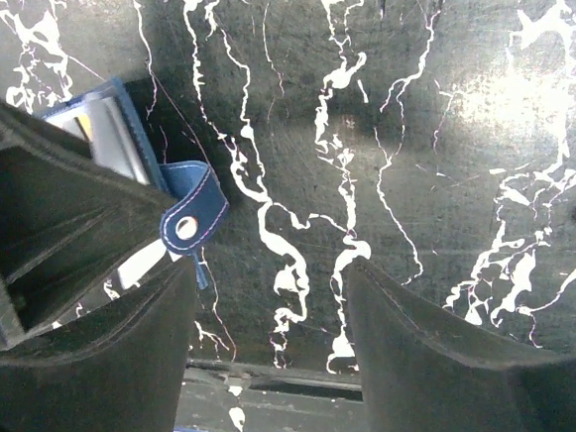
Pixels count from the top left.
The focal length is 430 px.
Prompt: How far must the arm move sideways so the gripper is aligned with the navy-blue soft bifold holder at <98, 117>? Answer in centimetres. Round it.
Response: left 8

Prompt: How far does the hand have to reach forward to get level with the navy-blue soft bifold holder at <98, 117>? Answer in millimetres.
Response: 90

